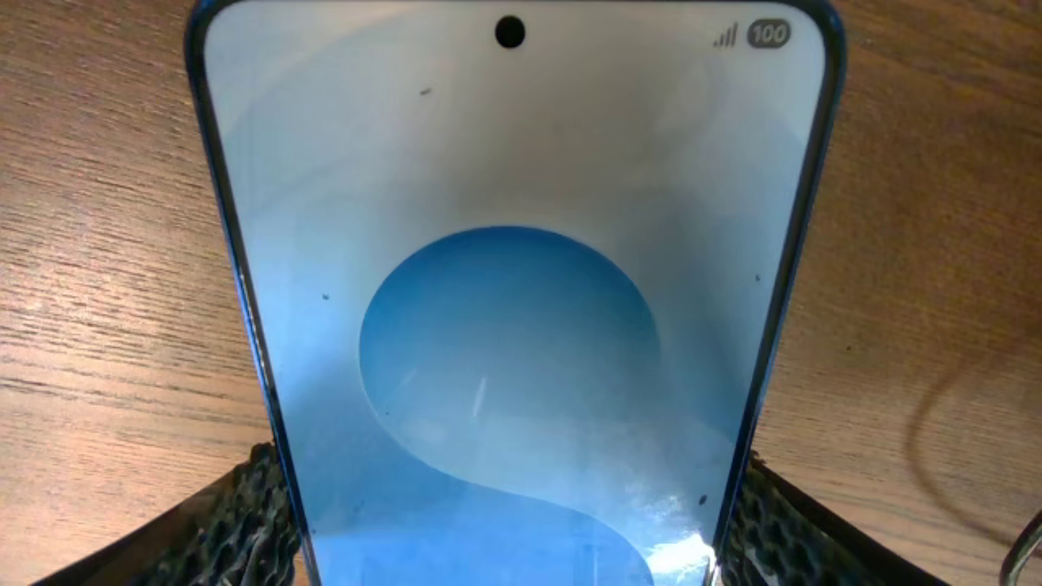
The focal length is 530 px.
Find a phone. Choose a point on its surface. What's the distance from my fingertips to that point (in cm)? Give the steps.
Where the fingertips would meet: at (516, 481), depth ≈ 9.5 cm
Phone: at (515, 171), depth ≈ 6.5 cm
Ahead = object depth - fingertip depth = 6.5 - 9.5 = -3.0 cm
Right of the fingertips ≈ 0.0 cm
Down from the fingertips ≈ -4.9 cm
Distance = √(ahead² + right² + down²) = √((-3.0)² + 0.0² + (-4.9)²) = 5.7 cm
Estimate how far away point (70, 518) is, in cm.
20.0
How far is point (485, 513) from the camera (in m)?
0.089
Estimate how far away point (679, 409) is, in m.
0.079
